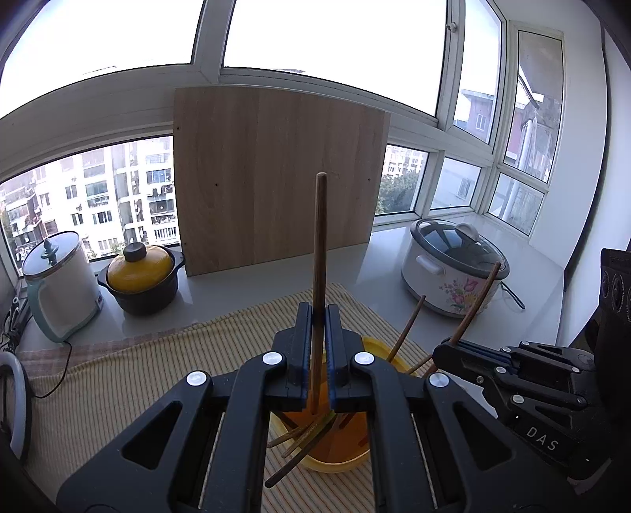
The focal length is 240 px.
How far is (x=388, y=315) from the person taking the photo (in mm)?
494

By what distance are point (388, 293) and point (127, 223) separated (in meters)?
0.67

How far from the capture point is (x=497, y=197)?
1.30 m

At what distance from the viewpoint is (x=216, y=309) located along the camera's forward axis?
0.44 meters

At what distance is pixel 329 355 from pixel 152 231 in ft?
2.01

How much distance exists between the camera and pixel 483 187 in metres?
1.30

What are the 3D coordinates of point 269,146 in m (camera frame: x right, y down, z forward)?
(-0.099, -0.217, 0.478)

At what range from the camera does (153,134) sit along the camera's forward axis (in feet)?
1.28

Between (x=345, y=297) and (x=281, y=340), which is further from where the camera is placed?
(x=345, y=297)

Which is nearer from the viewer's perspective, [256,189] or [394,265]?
[256,189]

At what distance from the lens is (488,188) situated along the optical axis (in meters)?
1.29

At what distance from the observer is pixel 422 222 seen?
583mm

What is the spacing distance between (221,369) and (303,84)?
64.0 cm

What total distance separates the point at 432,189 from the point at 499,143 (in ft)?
2.62

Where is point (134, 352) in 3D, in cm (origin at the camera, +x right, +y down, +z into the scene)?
(-30.9, 17.7, 29.8)

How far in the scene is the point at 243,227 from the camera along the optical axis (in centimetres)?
53.2

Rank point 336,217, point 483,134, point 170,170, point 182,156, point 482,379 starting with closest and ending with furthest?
point 482,379 → point 182,156 → point 170,170 → point 336,217 → point 483,134
